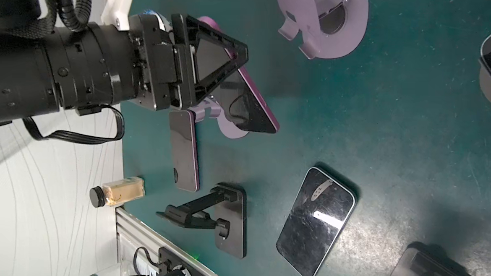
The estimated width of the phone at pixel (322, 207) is 0.070 meters.
